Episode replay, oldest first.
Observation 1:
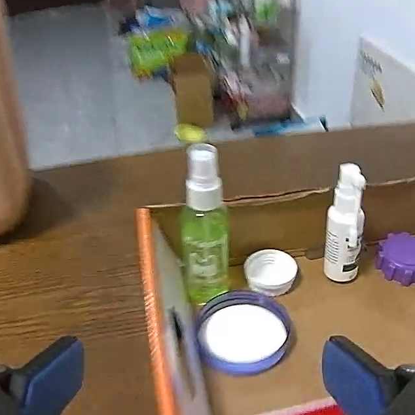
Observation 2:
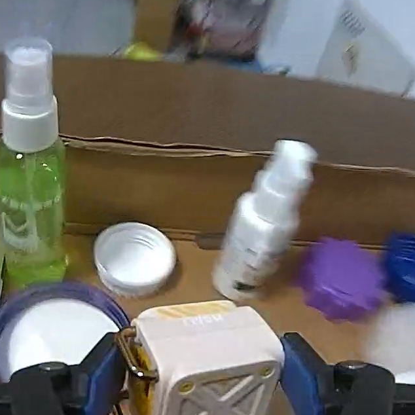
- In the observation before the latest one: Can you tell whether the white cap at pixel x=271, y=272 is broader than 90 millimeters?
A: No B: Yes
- A
